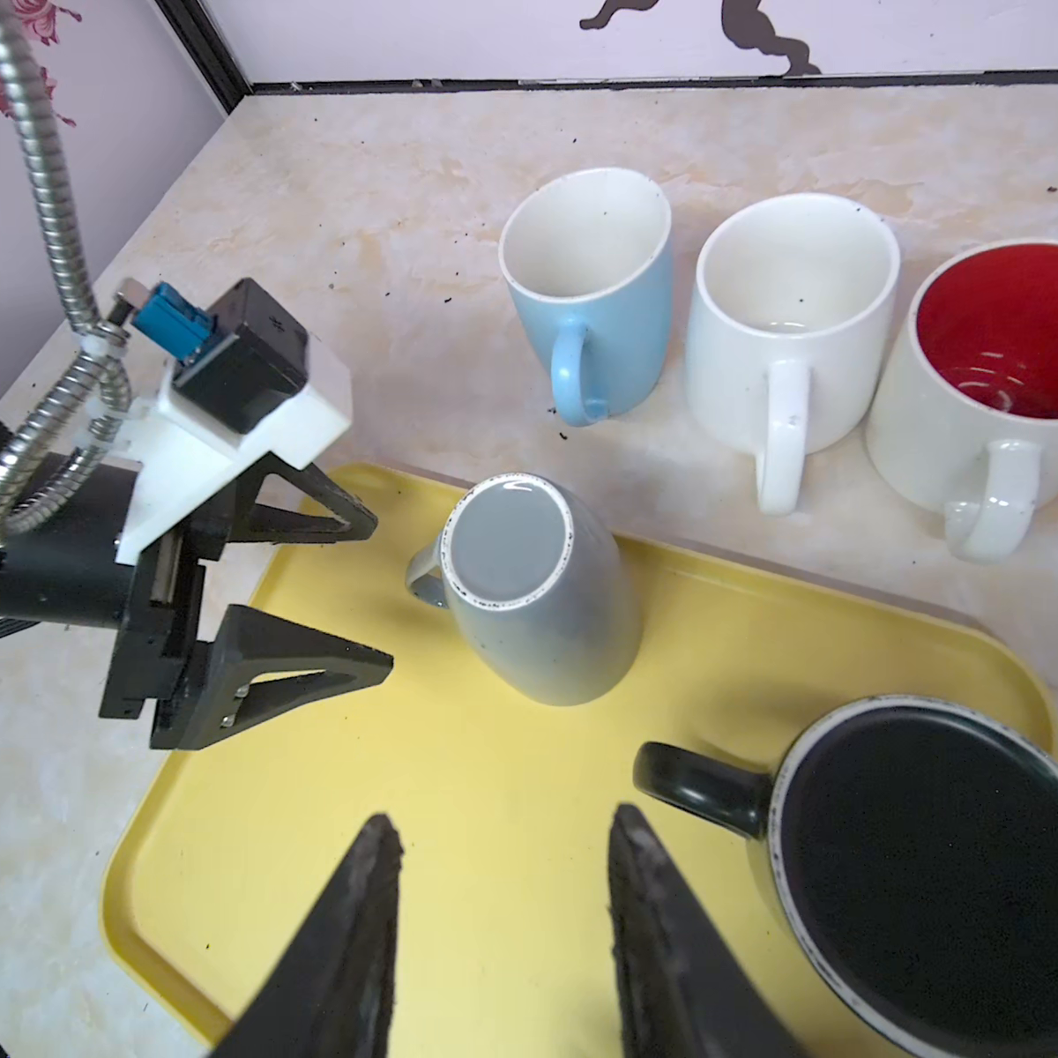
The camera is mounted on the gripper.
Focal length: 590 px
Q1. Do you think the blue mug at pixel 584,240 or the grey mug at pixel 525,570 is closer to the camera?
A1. the grey mug

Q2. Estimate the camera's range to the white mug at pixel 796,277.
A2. around 11.6 inches

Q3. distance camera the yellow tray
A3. around 11.2 inches

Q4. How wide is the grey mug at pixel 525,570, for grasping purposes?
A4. around 2.7 inches

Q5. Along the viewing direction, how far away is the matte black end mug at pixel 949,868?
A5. around 6.0 inches

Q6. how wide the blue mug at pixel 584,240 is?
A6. around 2.8 inches

